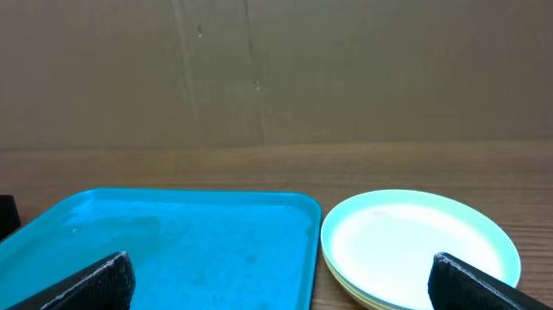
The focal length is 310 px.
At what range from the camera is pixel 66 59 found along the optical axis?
2.208 feet

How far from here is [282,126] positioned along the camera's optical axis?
640 millimetres

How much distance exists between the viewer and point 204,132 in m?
0.682

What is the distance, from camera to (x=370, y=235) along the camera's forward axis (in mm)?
363

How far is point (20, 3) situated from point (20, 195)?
0.397 metres

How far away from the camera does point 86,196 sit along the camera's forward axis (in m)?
0.509

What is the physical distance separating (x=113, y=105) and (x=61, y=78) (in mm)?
130

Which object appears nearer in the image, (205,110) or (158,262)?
(158,262)

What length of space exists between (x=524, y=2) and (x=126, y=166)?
75.5 centimetres

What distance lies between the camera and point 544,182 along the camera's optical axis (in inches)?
16.70

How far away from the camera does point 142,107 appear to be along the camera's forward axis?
0.686m

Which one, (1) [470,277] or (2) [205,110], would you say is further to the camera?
(2) [205,110]

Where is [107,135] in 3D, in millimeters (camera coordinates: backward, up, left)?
(-737, 45, 402)

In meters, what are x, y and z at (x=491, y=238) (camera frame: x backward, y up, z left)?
(-0.316, -0.087, -0.223)

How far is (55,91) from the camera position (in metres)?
0.713

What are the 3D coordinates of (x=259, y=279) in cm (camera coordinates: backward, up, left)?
(-32.6, -13.2, 1.8)

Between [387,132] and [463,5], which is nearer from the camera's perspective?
[463,5]

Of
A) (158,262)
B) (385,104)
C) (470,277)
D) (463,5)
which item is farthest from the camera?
(385,104)

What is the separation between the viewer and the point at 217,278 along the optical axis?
33.4 centimetres

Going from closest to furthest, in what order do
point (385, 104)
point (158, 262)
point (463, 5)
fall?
point (158, 262) < point (463, 5) < point (385, 104)

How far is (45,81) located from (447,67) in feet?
2.768

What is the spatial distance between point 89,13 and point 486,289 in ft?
2.499

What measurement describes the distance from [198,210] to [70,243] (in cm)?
17.2
